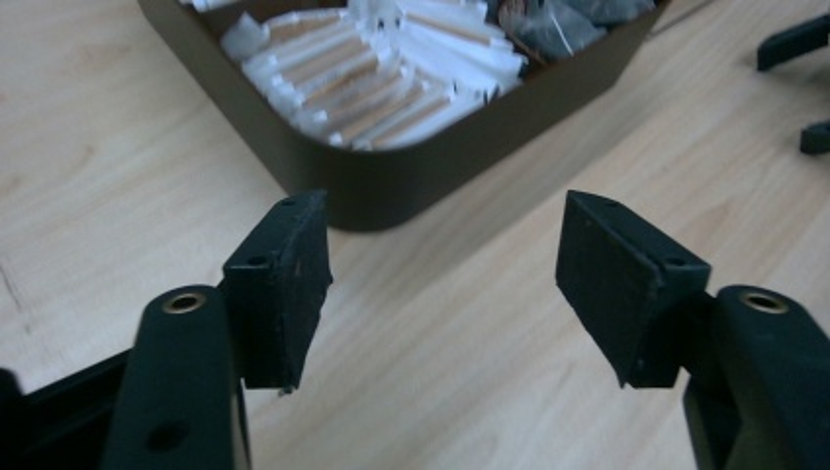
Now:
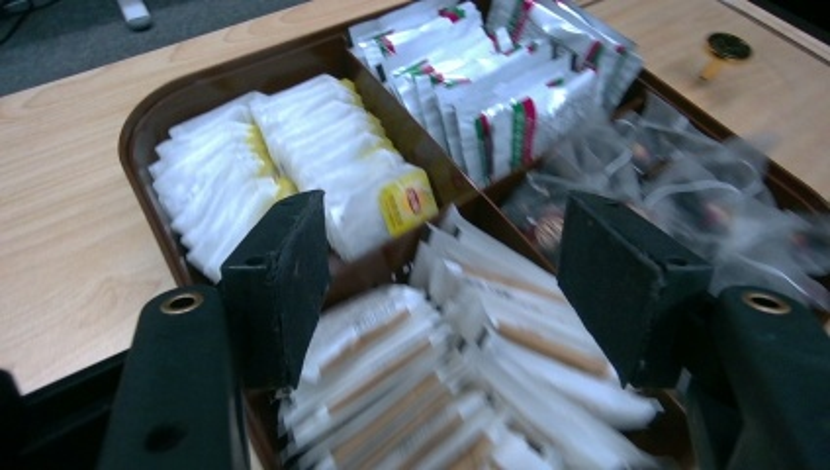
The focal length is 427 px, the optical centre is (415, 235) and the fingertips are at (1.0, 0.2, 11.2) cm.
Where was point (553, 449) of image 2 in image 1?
[446, 84]
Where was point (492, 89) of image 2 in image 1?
out of view
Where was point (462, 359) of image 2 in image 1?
[381, 31]
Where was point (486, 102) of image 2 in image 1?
out of view
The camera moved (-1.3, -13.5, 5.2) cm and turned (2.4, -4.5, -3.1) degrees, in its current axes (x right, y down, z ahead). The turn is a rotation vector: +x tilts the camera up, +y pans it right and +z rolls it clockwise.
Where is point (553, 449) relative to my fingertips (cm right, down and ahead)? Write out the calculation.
Match in image 1: (446, 84)
Lens distortion: small
With the camera's turn undone = (446, 84) rotated by (-2.4, 4.5, 3.1) degrees = (487, 105)
Parallax in y = 105 - 449 = -344 px
Pixels from centre = 105 - 235 = -130 px
Depth = (focal length × move down - pixels from centre × move ahead) / parallax = (427 × (-13.5) - (-130) × 5.2) / (-344) = (-5764.5 - (-676)) / (-344) = -5088.5 / (-344) = 14.8 cm
Right of the camera = (x - centre x) × depth / focal length = (553 - 415) × 14.8 / 427 = 4.8 cm
Down from the camera = (y - centre y) × depth / focal length = (449 - 235) × 14.8 / 427 = 7.4 cm
From the fingertips = (right, down, depth) - fingertips = (4.8, 7.4, 14.8) - (1.0, 0.2, 11.2) = (3.8, 7.2, 3.6) cm
Between the fingers? no
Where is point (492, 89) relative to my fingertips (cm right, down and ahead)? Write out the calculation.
Match in image 1: out of view, so can't triangulate
Depth ≈ 21.6 cm
Right of the camera = (x - centre x) × depth / focal length = (492 - 415) × 21.6 / 427 = 3.9 cm
Down from the camera = (y - centre y) × depth / focal length = (89 - 235) × 21.6 / 427 = -7.4 cm
From the fingertips = (right, down, depth) - fingertips = (3.9, -7.4, 21.6) - (1.0, 0.2, 11.2) = (2.9, -7.6, 10.4) cm
Between the fingers? no
